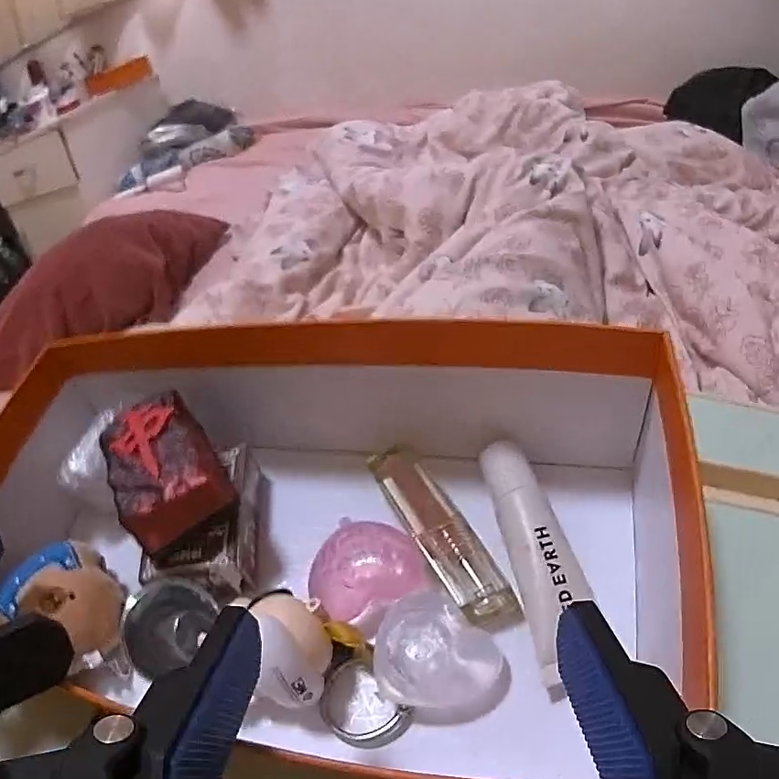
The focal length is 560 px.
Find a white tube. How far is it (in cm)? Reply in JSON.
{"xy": [533, 543], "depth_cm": 17.4}
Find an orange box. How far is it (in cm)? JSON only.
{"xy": [354, 337], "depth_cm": 17.0}
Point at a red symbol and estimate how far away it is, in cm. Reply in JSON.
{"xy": [167, 470], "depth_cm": 17.5}
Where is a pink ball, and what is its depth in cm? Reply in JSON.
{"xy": [368, 570], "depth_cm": 17.8}
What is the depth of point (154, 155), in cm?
125.7
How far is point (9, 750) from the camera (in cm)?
15.7
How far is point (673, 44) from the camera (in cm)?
88.6
